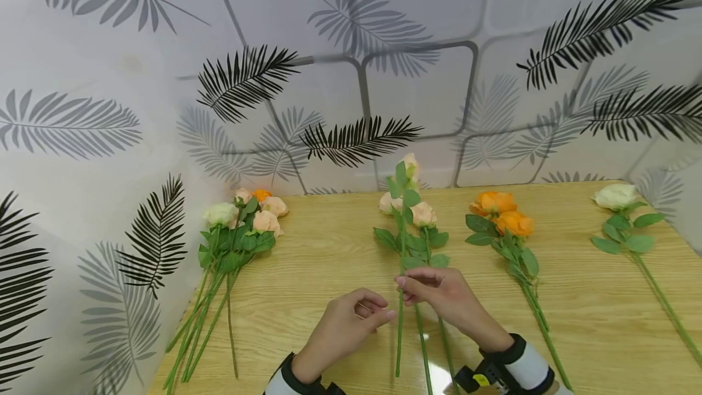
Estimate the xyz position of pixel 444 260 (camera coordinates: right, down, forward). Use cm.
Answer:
(19.2, 13.9, 57.3)

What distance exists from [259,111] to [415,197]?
1.217 feet

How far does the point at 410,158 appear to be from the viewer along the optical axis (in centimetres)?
51.9

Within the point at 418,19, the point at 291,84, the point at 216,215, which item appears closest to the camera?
the point at 418,19

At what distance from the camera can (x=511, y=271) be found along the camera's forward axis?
0.541 metres

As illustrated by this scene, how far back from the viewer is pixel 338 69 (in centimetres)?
50.0

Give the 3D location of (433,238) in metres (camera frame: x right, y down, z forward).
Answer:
(0.184, 0.099, 0.624)

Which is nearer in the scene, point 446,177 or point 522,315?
point 522,315

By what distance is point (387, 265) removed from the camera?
0.609m

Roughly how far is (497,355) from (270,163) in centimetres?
60.2

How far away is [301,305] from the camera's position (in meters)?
0.569

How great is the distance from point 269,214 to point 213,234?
133 millimetres

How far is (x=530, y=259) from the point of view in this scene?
544mm

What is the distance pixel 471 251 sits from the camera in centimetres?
60.3

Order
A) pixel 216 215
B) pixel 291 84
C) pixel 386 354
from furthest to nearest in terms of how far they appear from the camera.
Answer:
pixel 216 215 → pixel 291 84 → pixel 386 354

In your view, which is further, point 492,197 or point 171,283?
point 492,197

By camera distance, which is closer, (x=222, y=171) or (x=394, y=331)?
(x=394, y=331)

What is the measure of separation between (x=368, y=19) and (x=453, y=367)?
61.8 centimetres

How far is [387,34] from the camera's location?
44.9 centimetres

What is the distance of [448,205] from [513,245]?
0.185 m

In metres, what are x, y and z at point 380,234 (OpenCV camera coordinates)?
(0.070, 0.092, 0.644)

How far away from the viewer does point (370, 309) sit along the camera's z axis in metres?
0.438

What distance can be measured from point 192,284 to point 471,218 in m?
0.650
